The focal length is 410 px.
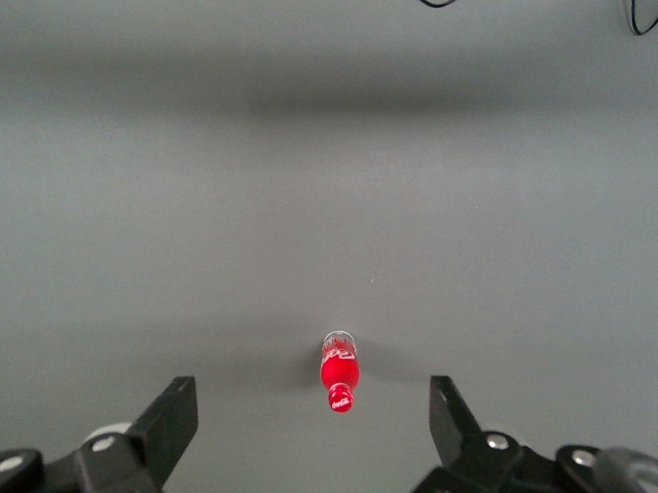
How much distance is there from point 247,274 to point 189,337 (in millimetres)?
134

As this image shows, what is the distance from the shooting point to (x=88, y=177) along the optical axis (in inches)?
24.03

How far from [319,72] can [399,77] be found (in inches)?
4.64

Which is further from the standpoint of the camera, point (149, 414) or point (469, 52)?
point (469, 52)

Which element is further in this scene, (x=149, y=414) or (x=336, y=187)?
(x=336, y=187)

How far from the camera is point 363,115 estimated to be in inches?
23.82

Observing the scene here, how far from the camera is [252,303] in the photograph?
24.79 inches

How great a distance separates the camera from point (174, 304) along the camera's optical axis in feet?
2.064

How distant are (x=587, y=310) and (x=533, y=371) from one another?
0.125 metres

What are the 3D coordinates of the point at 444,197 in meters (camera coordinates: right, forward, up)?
(0.165, 0.615, 0.069)

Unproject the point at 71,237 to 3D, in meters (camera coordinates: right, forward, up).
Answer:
(-0.398, 0.621, 0.009)

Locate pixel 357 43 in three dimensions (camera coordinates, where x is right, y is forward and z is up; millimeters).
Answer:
(32, 593, 290)

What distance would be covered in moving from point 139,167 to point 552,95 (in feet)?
2.027

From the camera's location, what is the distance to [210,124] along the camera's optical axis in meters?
0.604

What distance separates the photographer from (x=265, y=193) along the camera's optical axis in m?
0.616

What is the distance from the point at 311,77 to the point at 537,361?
555 mm

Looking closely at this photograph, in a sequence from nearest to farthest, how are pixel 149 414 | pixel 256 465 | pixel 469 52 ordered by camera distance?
pixel 149 414 → pixel 469 52 → pixel 256 465

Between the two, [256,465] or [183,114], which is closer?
[183,114]

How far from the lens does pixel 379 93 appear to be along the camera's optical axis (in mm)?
602

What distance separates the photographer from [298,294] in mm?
629

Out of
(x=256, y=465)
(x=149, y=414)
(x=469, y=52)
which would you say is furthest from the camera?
(x=256, y=465)

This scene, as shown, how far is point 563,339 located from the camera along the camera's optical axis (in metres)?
0.638

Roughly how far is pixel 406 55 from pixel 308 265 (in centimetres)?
34.0
